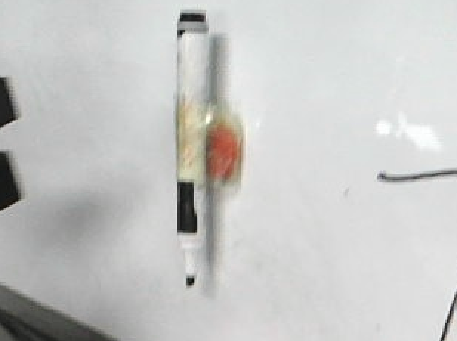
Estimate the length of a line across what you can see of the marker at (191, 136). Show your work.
Physical span ≈ 14.3 cm
Edges: (189, 285), (194, 11)
Span in the image = sqrt((194 - 189)^2 + (285 - 11)^2) = 274 px
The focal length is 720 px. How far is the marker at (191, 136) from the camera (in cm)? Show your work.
Distance = focal length * physical span / span in the image = 720 * 14.3 / 274 = 37.6 cm
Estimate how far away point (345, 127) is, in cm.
34.0
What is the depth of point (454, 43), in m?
0.298
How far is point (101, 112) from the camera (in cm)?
47.0
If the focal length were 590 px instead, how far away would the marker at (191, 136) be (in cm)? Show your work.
Distance = focal length * physical span / span in the image = 590 * 14.3 / 274 = 30.8 cm
